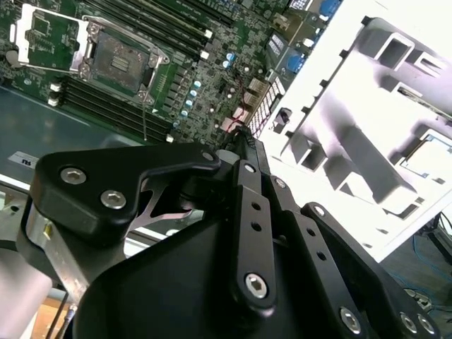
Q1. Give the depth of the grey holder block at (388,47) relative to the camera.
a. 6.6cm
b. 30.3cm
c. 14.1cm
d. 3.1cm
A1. b. 30.3cm

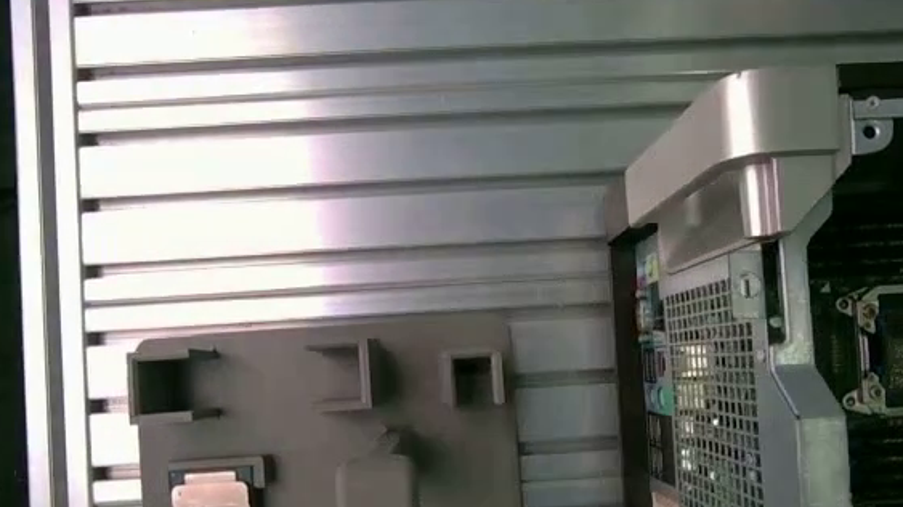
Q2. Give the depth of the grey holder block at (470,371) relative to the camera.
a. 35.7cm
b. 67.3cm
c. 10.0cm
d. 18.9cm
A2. a. 35.7cm

